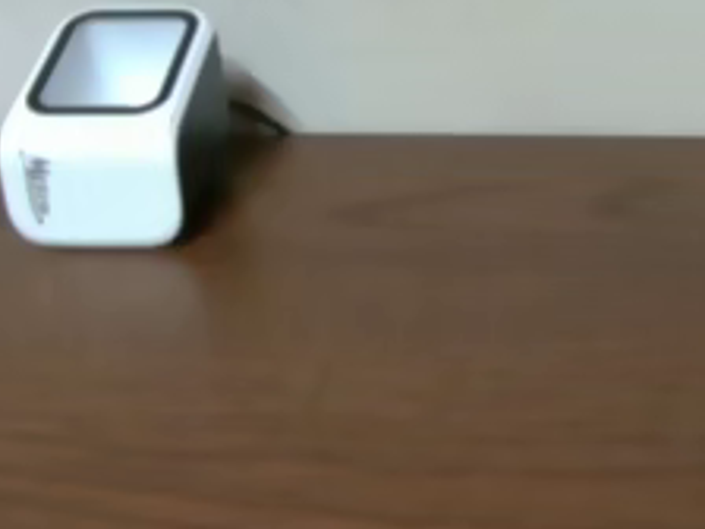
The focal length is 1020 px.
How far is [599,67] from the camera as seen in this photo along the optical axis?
57.1cm

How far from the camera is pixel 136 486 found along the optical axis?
0.374 m

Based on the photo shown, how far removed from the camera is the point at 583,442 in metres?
0.362

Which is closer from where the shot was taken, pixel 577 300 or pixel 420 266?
pixel 577 300

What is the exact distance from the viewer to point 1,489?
383mm

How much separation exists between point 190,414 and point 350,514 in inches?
3.49

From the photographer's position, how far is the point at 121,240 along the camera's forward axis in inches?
20.58

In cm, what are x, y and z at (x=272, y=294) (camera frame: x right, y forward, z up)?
(-3.4, 47.7, -1.4)

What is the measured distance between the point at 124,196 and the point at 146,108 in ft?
0.140

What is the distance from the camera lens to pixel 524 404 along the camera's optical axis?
15.15 inches

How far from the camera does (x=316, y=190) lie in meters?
0.565

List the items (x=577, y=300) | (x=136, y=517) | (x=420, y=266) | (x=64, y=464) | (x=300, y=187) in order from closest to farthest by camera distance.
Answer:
(x=136, y=517) → (x=64, y=464) → (x=577, y=300) → (x=420, y=266) → (x=300, y=187)

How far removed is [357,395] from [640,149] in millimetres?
262

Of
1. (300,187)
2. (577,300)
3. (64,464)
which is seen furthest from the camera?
(300,187)

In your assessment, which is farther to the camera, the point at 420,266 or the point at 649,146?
the point at 649,146

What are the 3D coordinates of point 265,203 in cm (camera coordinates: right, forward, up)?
(-4.3, 55.9, 3.2)

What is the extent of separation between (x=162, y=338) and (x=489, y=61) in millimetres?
252

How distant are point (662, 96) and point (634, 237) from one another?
0.126 metres

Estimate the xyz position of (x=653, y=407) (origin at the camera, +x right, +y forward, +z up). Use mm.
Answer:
(114, 373, -54)

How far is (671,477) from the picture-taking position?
33.9 cm

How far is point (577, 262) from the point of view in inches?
18.55

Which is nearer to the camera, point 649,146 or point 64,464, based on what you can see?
point 64,464

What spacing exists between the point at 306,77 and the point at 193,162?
0.120m
